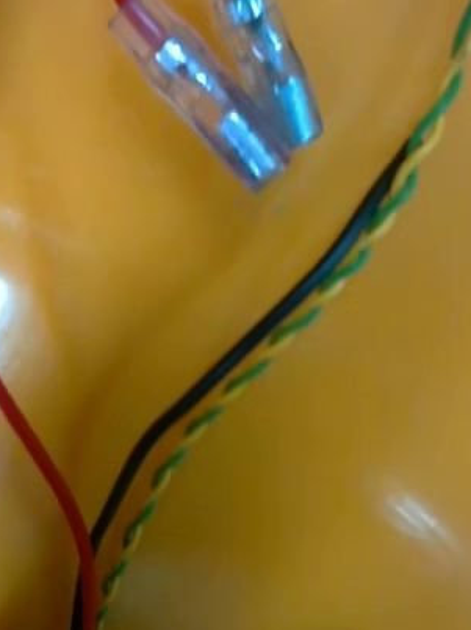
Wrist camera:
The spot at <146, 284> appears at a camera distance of 76 mm.
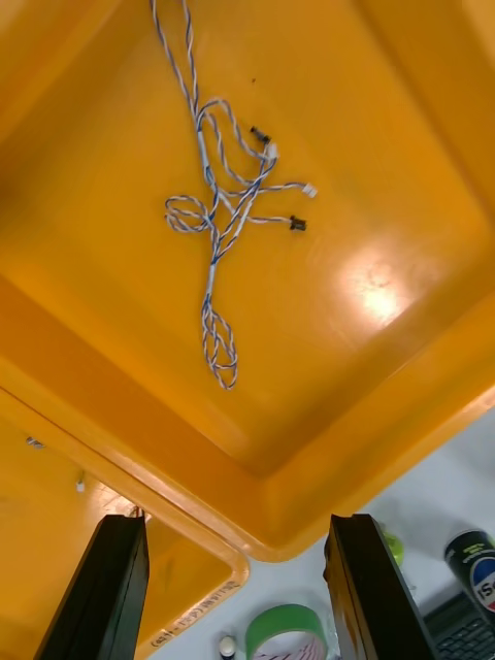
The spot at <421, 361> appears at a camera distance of 312 mm.
